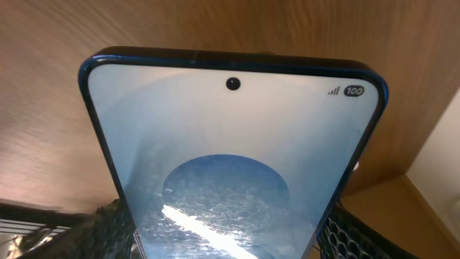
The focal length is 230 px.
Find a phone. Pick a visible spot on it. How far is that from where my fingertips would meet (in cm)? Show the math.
Where the fingertips would meet: at (228, 212), depth ≈ 9.5 cm
Phone: at (233, 130), depth ≈ 6.2 cm
Forward = object depth − fingertip depth = 6.2 − 9.5 = -3.3 cm
Right of the fingertips ≈ 0.2 cm
Down from the fingertips ≈ -3.4 cm
Distance = √(forward² + right² + down²) = √((-3.3)² + 0.2² + (-3.4)²) = 4.7 cm
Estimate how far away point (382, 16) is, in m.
0.24
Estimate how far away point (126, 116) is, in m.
0.06
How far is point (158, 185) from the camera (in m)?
0.07
